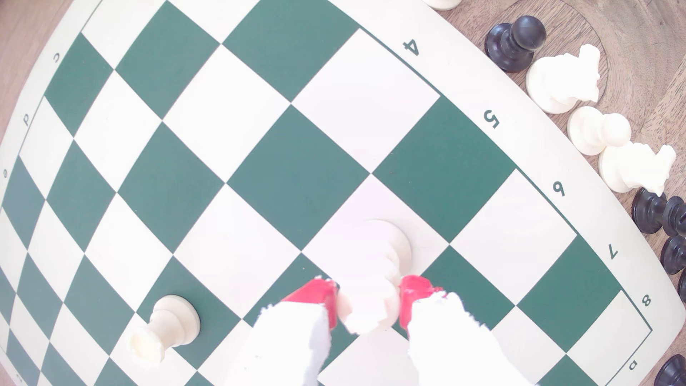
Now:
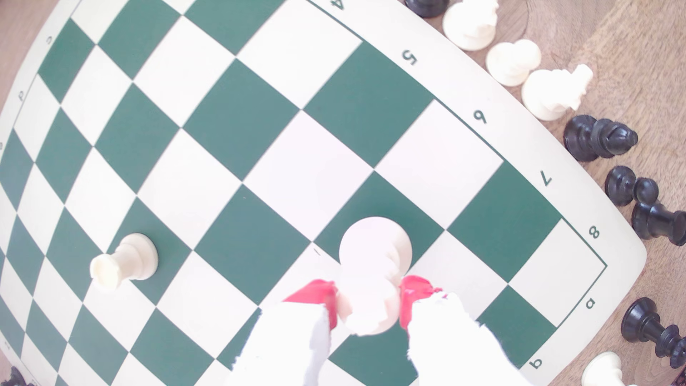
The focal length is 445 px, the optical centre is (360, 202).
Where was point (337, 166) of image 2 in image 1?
[408, 239]
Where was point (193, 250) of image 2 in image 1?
[242, 319]
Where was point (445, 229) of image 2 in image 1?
[515, 305]
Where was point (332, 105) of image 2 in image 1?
[407, 170]
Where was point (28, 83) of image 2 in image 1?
[33, 105]
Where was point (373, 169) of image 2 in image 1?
[449, 244]
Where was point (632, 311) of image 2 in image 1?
[666, 368]
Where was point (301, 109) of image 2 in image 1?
[371, 173]
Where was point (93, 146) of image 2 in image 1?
[117, 192]
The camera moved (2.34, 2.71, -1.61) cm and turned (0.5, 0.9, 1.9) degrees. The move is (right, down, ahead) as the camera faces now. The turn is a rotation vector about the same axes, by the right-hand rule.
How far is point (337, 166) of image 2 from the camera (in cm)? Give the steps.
Same point in image 1: (408, 239)
Lens distortion: small
With the camera's turn undone = (408, 239) rotated by (-0.5, -0.9, -1.9) degrees = (402, 241)
Shift in y = 241 - 166 = 75 px
Pixels from centre = 241 - 202 = 39 px
Depth = (focal length × move down - pixels from centre × move ahead) / shift = (445 × 2.71 - 39 × (-1.61)) / 75 = (1205.95 - (-62.79)) / 75 = 1268.74 / 75 = 16.9 cm
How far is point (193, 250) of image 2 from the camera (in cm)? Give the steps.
Same point in image 1: (242, 319)
Lens distortion: too large to triangulate
Estimated depth ≈ 17.2 cm
